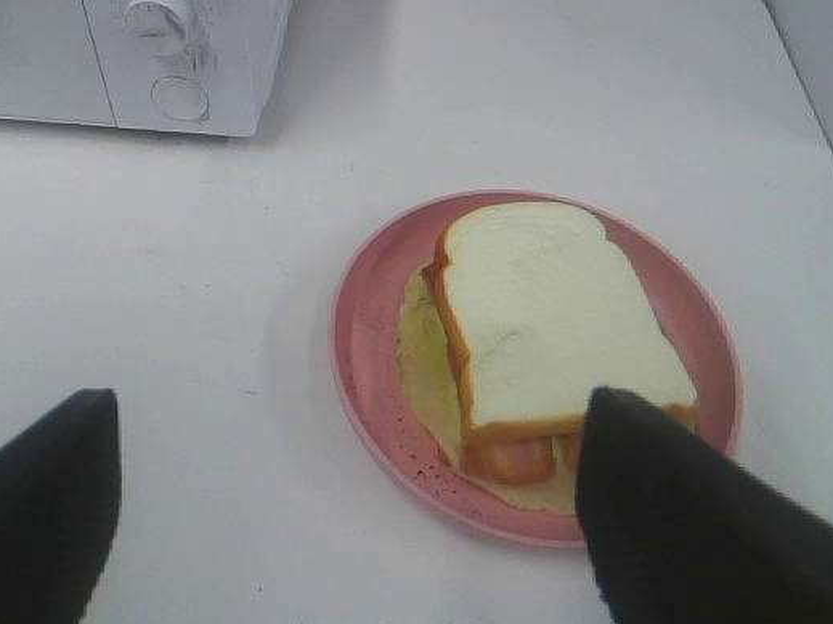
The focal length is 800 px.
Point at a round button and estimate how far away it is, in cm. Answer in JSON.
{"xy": [177, 97], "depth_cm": 50.4}
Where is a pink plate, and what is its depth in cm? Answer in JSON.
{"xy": [365, 324], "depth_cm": 44.0}
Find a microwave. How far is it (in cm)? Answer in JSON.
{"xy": [116, 5], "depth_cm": 45.6}
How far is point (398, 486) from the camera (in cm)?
39.2
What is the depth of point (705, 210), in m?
0.518
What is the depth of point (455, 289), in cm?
40.5
